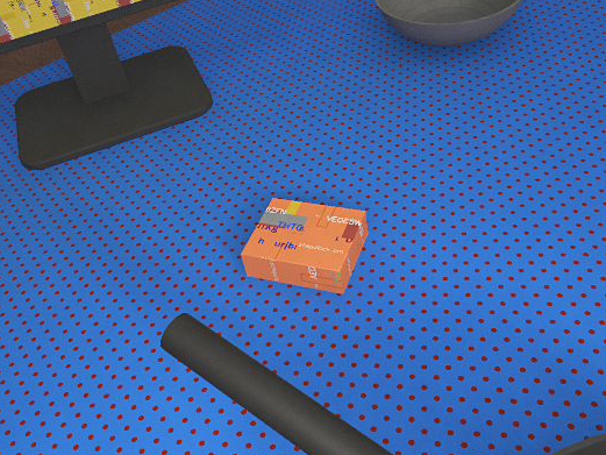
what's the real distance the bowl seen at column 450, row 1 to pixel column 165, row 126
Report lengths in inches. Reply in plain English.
Around 15.1 inches.
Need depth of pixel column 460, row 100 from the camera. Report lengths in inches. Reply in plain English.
Close to 26.3 inches.
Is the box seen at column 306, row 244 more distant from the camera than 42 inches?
no
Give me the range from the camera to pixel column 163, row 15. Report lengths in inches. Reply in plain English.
Its depth is about 36.3 inches.
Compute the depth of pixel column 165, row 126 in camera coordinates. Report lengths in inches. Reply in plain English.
It's 27.9 inches away.
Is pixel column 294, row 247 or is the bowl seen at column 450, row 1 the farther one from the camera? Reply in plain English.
The bowl seen at column 450, row 1, by depth.
